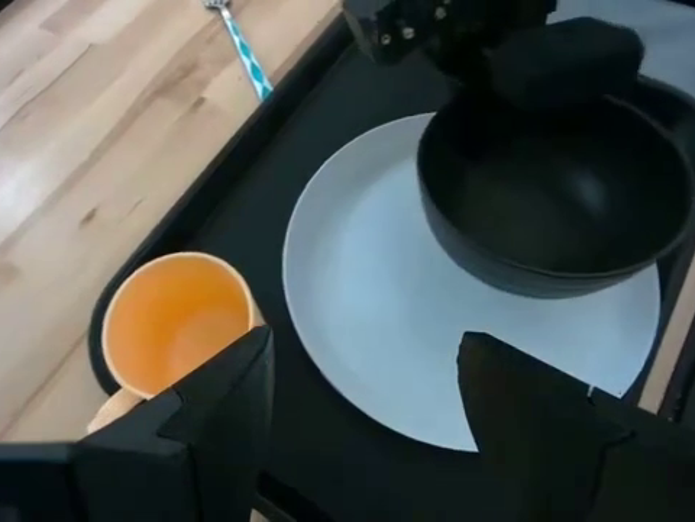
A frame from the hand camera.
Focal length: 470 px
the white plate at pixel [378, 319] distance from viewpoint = 14in
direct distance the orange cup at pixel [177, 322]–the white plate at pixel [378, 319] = 6in
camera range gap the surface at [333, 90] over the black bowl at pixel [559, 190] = 5in
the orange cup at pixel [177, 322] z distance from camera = 13in
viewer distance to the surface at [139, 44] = 19in
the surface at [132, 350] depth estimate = 11in
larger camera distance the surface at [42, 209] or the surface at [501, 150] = the surface at [42, 209]
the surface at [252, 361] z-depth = 3in
